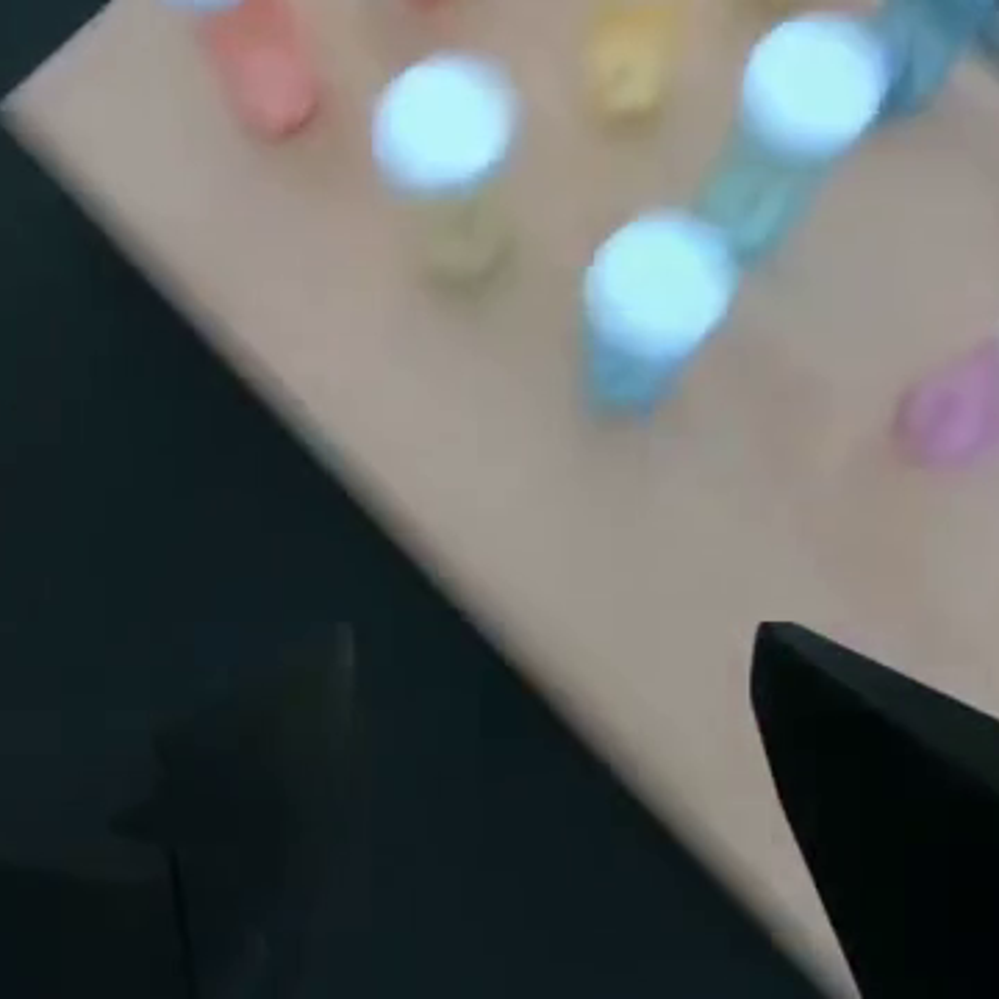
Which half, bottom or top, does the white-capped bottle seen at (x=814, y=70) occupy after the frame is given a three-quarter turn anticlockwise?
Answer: Bottom
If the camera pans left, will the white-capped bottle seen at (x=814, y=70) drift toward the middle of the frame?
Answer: No
